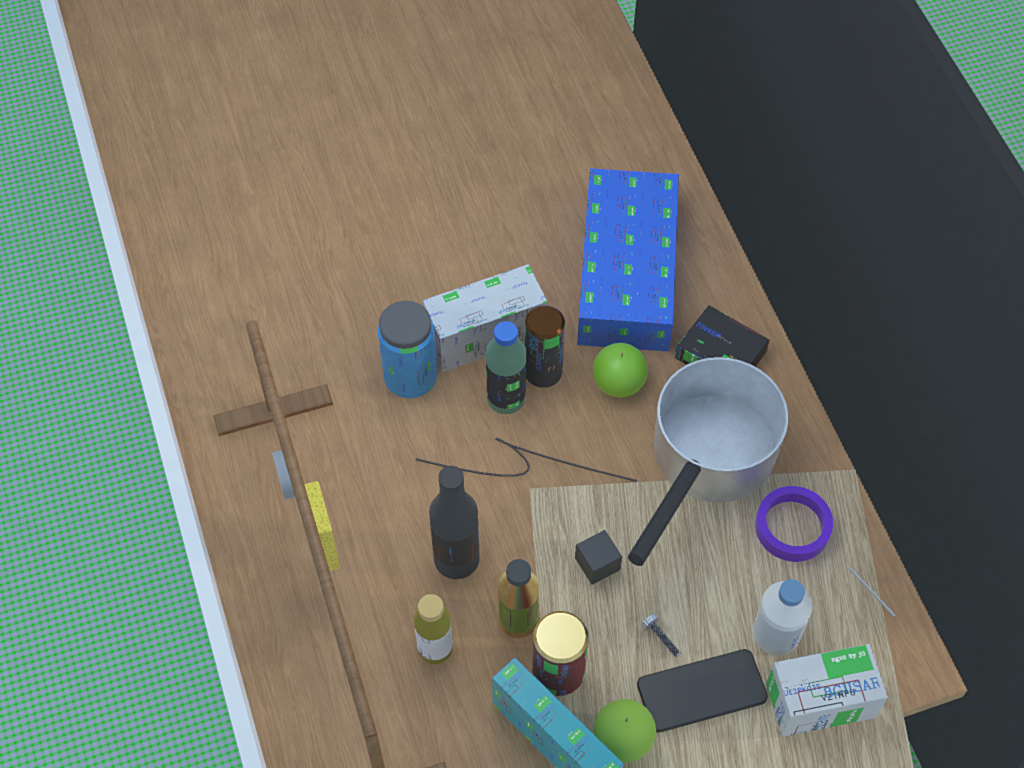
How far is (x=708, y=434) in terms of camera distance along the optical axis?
2199 mm

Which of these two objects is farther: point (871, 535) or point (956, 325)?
point (956, 325)

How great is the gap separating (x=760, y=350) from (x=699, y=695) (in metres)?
0.500

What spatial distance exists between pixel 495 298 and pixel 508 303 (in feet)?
0.064

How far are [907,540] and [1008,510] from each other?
0.406m

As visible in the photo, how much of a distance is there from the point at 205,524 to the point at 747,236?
1.292 m

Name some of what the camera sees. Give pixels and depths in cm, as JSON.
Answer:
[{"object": "phone", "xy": [702, 690], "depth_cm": 201.1}]

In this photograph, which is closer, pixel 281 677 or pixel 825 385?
pixel 281 677

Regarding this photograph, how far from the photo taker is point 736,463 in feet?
7.142

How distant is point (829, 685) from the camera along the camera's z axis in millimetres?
1944

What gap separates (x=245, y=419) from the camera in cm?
220.4

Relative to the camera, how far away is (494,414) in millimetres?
2222

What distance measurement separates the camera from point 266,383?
1.982 metres

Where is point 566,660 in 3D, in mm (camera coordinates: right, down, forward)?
(64, 326, 1913)

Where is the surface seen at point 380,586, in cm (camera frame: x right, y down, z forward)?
(-17.0, 26.1, 209.2)

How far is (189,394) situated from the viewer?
7.341 feet

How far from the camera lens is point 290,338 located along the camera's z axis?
228.4 cm

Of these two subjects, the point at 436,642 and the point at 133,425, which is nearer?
the point at 436,642
